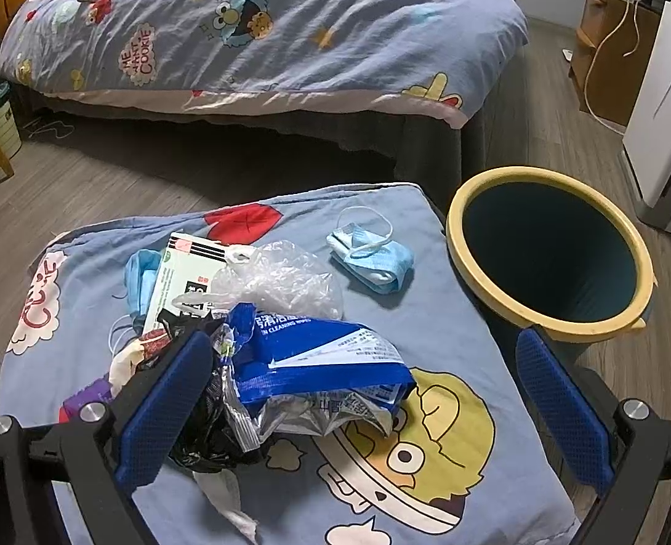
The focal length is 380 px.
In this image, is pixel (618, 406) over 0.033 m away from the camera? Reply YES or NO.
YES
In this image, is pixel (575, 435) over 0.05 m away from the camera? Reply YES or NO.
YES
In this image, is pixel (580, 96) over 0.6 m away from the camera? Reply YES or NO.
YES
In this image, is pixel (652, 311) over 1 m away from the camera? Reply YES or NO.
NO
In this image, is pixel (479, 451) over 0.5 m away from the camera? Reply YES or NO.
NO
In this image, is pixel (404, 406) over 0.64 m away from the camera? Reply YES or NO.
NO
